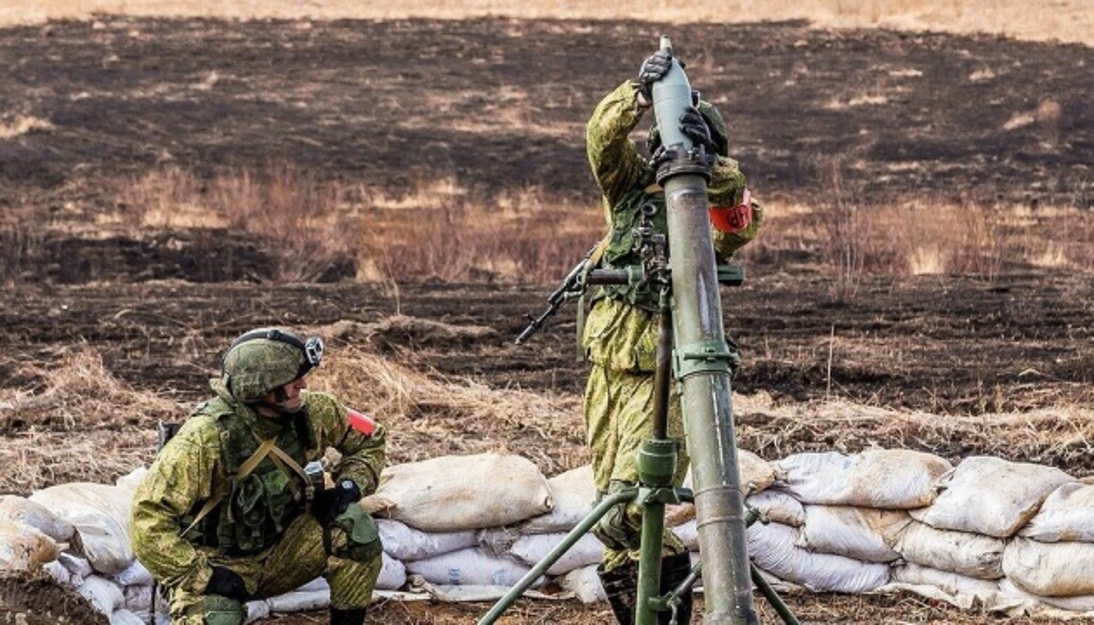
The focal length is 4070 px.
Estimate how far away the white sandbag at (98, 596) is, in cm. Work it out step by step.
Edge pixels: (85, 578), (119, 607)
Actual size ≈ 15.0 cm
Apparent size = √((119 - 85)² + (607 - 578)²) = 45 px
Distance from the camera = focal length · actual size / apparent size = 4070 · 15.0 / 45 = 1356.7 cm
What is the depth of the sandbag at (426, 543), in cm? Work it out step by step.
Edge pixels: (378, 529), (476, 542)
Actual size ≈ 36.4 cm
Apparent size = √((476 - 378)² + (542 - 529)²) = 99 px
Distance from the camera = focal length · actual size / apparent size = 4070 · 36.4 / 99 = 1496.4 cm
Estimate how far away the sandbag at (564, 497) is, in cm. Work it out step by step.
Edge pixels: (590, 465), (523, 533)
Actual size ≈ 35.1 cm
Apparent size = √((590 - 523)² + (533 - 465)²) = 95 px
Distance from the camera = focal length · actual size / apparent size = 4070 · 35.1 / 95 = 1503.8 cm
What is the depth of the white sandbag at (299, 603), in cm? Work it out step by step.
Edge pixels: (269, 605), (329, 598)
Actual size ≈ 21.4 cm
Apparent size = √((329 - 269)² + (605 - 598)²) = 60 px
Distance from the camera = focal length · actual size / apparent size = 4070 · 21.4 / 60 = 1451.6 cm
